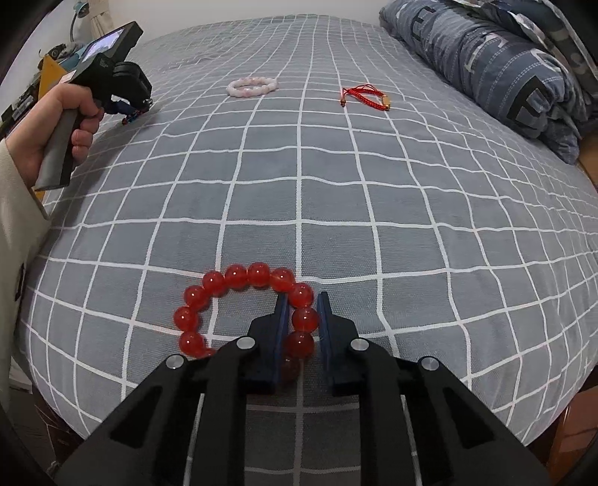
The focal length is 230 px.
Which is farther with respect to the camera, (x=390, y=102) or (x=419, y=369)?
(x=390, y=102)

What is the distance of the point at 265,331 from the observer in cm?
8.6

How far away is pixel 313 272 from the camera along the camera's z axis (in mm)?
128

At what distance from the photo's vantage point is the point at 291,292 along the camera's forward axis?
117 mm

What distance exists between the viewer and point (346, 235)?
141mm

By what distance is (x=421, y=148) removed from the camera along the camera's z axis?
0.196m

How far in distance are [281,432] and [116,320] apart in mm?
112

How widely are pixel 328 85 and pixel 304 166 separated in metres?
0.202

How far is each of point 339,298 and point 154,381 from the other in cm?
9.6

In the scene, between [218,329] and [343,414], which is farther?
[218,329]

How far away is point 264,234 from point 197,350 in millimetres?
78

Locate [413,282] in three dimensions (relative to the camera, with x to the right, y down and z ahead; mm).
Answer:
(65, 24, 126)

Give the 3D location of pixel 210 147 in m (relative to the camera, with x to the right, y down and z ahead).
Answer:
(-0.085, -0.085, 0.180)

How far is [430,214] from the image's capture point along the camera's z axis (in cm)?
15.4

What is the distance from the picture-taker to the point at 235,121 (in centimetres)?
20.3

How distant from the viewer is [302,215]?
148 millimetres

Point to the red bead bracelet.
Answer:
(239,299)

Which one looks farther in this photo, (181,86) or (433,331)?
(181,86)
